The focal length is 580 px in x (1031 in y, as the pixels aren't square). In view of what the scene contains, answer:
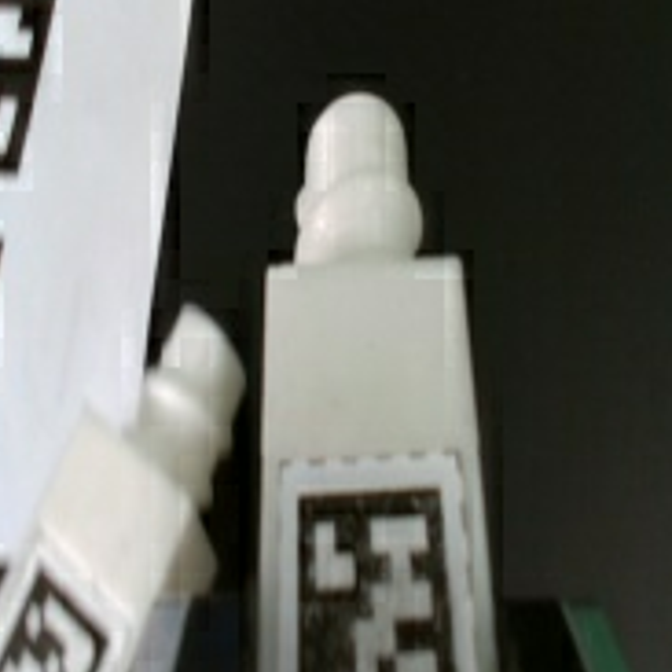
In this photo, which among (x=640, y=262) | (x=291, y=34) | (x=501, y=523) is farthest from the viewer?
(x=291, y=34)

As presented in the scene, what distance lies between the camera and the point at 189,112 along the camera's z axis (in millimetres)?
195

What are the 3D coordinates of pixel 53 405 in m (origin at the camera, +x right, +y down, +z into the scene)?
(-0.081, 0.011, 0.166)

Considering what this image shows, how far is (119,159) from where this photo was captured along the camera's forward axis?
0.189 metres

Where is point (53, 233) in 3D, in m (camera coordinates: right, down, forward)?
(-0.089, -0.018, 0.182)

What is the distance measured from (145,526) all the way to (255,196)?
0.079 meters

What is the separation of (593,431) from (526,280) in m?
0.031

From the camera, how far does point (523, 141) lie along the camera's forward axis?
18.9cm

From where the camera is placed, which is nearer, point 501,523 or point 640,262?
point 501,523

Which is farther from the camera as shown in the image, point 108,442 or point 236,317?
point 236,317

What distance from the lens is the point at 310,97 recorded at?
19.6 cm

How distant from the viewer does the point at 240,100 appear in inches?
7.70

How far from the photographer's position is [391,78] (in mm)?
197

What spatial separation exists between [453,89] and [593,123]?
0.045 meters

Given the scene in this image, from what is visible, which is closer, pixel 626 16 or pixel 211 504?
pixel 211 504

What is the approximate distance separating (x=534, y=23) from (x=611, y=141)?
3.6 cm

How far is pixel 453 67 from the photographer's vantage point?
0.198m

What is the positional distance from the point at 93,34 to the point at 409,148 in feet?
0.371

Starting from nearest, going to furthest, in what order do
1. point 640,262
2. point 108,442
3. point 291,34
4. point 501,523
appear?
point 108,442 < point 501,523 < point 640,262 < point 291,34

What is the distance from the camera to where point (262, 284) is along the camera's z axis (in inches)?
6.94

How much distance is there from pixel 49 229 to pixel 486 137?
0.141 m

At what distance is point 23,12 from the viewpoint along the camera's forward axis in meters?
0.207

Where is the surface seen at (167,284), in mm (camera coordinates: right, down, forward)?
(-52, -9, 177)
